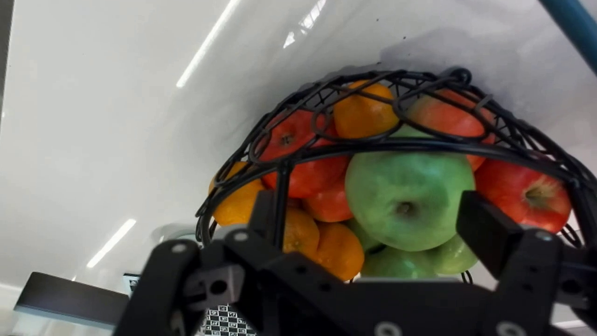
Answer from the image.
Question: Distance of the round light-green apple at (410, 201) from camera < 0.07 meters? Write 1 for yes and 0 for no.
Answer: 0

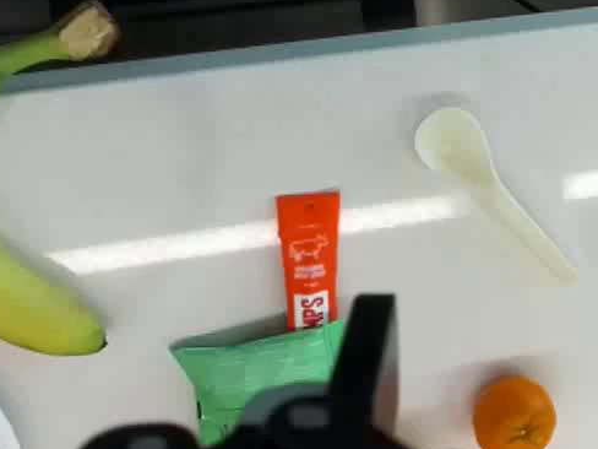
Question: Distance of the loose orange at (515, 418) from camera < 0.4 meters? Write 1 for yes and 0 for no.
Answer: 0

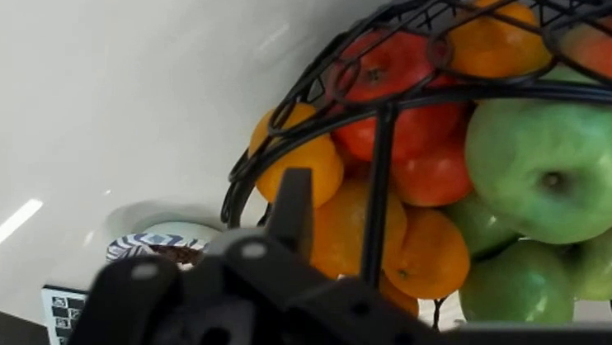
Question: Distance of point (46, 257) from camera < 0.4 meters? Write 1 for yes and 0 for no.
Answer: 0

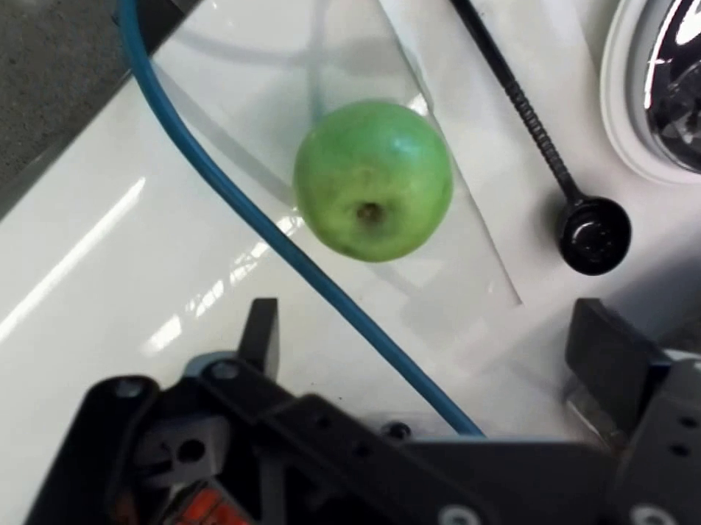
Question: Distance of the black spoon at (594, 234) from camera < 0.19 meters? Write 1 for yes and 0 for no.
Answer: 0

